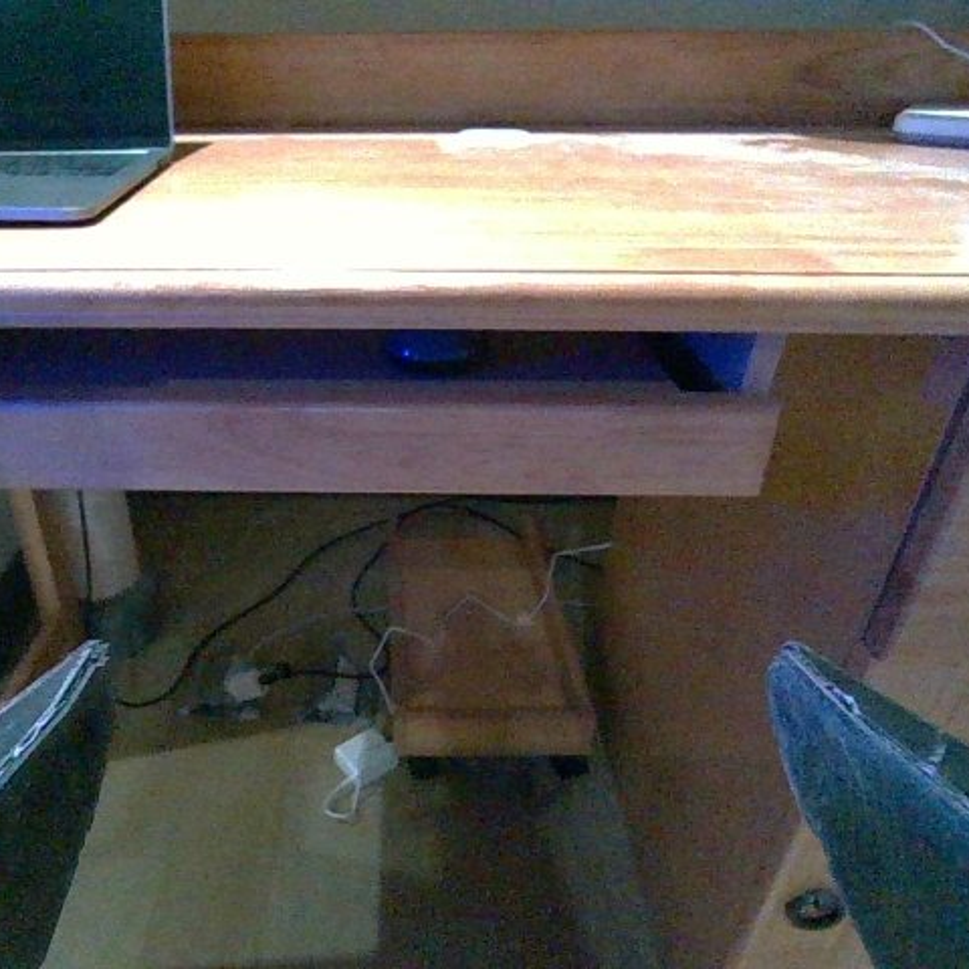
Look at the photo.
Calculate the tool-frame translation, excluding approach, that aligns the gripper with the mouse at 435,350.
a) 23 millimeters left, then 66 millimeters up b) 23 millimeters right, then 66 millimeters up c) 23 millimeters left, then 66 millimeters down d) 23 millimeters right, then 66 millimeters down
d
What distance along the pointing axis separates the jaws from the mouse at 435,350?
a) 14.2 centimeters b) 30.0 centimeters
b
